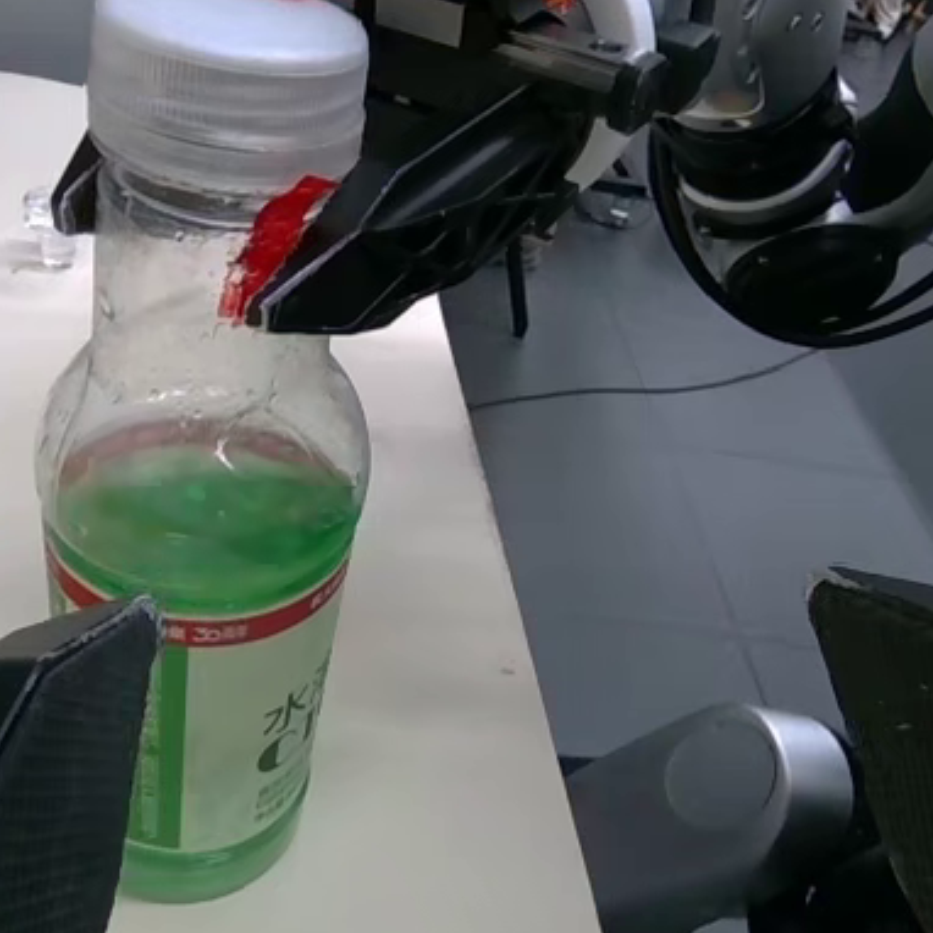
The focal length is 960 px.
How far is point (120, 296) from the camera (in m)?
0.15
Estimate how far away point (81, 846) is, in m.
0.08
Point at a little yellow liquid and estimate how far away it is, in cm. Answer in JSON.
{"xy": [225, 526], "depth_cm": 16.5}
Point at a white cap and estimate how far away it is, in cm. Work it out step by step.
Location: (225, 84)
Edges: (89, 71), (361, 92)
Size in pixels = √((361 - 89)² + (92 - 71)²) = 273 px
Physical size ≈ 3.7 cm
Depth = focal length · physical size / size in pixels = 960 · 3.7 / 273 = 13.0 cm
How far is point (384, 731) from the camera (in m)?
0.28
